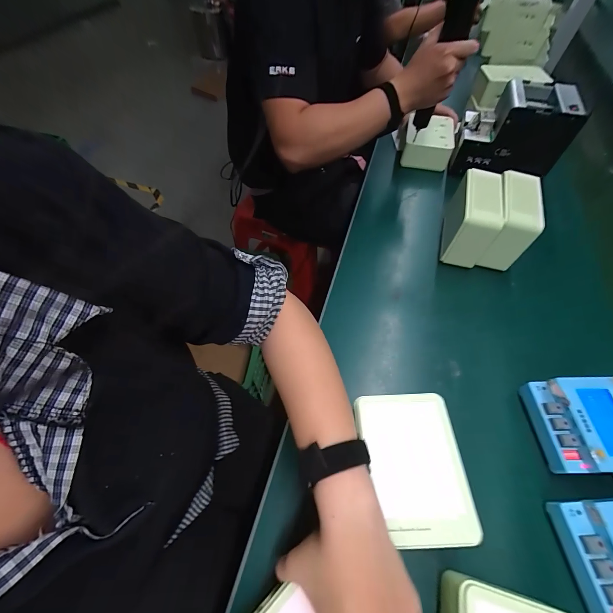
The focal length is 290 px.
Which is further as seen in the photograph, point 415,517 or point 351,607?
point 415,517

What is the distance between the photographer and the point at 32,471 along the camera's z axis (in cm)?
13.7

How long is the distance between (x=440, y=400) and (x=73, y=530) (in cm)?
33.3

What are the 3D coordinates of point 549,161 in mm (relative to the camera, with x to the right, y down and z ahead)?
(501, -298, 589)

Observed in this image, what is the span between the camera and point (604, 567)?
0.268m

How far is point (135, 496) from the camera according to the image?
18.6cm

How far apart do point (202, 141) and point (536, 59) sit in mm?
962

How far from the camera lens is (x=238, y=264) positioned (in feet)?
0.861

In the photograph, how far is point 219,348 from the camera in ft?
2.293

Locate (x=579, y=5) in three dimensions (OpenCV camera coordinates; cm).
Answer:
(76.4, -84.3, 80.0)

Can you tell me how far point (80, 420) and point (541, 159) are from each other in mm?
827

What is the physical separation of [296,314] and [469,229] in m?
0.317

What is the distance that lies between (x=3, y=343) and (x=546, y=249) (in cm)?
68.1

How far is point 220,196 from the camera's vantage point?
1.029 metres

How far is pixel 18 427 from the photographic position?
0.432 feet

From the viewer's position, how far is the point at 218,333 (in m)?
0.266

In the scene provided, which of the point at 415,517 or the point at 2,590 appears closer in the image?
the point at 2,590

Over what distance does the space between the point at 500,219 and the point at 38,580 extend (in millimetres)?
573

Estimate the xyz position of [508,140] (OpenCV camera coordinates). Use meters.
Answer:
(0.406, -0.334, 0.576)

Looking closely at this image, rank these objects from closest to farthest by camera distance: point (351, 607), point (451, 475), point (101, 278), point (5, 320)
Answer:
point (5, 320) → point (101, 278) → point (351, 607) → point (451, 475)

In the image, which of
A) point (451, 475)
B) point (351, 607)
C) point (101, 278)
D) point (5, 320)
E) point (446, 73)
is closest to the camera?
point (5, 320)

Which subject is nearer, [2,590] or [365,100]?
[2,590]

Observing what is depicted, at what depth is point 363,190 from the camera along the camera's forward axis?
26.40 inches
